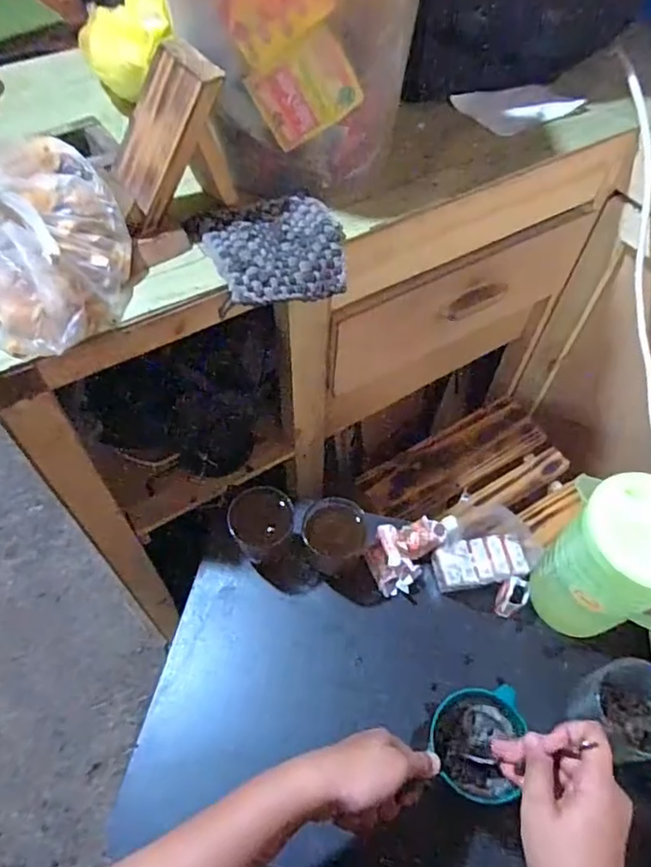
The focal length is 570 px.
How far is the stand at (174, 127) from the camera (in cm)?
52.0
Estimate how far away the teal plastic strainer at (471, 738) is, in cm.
49.9
